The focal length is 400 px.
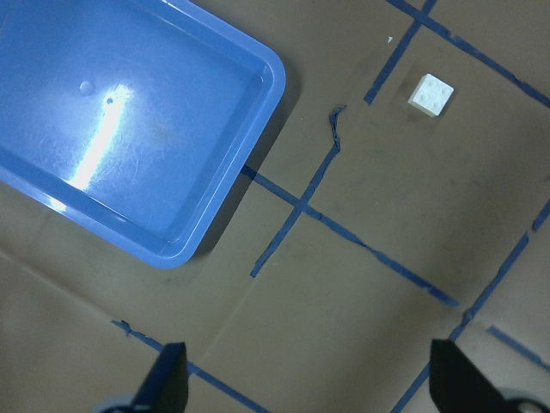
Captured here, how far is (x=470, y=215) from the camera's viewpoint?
1.475 feet

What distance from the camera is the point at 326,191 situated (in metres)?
0.452

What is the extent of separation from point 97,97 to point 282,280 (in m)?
0.296

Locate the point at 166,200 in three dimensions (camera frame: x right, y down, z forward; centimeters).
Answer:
(-13.2, -0.4, 45.9)

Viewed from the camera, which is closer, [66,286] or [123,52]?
[123,52]

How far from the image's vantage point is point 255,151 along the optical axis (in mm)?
449

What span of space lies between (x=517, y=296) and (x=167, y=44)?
491 mm

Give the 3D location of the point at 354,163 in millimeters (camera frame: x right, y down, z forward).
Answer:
(83, -45, 446)

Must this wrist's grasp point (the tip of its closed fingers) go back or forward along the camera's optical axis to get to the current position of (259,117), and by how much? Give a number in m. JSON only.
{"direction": "forward", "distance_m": 0.254}

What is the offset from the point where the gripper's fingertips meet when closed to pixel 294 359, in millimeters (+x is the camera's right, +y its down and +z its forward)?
(6, 127, 320)

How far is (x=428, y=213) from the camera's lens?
0.451 meters

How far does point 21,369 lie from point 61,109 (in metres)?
0.326

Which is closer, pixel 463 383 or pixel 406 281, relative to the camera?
pixel 463 383

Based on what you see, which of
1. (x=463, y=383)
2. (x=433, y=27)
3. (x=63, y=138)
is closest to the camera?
(x=463, y=383)

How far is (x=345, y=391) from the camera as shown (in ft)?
1.584

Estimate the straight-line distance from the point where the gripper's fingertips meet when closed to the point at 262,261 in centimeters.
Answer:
30.7

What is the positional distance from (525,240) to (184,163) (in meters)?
0.399

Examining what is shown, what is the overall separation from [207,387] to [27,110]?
1.278 ft

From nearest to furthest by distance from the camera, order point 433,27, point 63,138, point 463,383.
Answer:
point 463,383 < point 433,27 < point 63,138

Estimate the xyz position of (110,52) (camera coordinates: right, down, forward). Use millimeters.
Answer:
(-189, -169, 441)

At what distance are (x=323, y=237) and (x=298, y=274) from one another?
53mm

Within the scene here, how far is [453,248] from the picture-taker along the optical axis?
455mm

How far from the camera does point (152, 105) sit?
44.7cm

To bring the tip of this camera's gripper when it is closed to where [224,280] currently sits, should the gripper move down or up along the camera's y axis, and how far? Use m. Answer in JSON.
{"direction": "down", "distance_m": 0.030}

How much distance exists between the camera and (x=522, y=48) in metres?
0.424

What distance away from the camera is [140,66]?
0.442 meters
